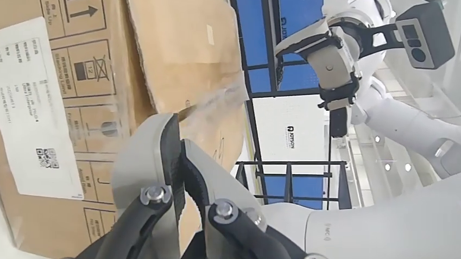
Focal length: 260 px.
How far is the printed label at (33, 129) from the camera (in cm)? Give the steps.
Actual size ≈ 12.8 cm
Edge pixels: (10, 26), (48, 197)
Size in the image = √((48 − 10)² + (197 − 26)²) = 175 px
Distance from the camera = focal length × actual size ÷ size in the image = 260 × 12.8 ÷ 175 = 19.0 cm
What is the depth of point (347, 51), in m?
0.330
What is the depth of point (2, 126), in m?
0.201
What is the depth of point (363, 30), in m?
0.349
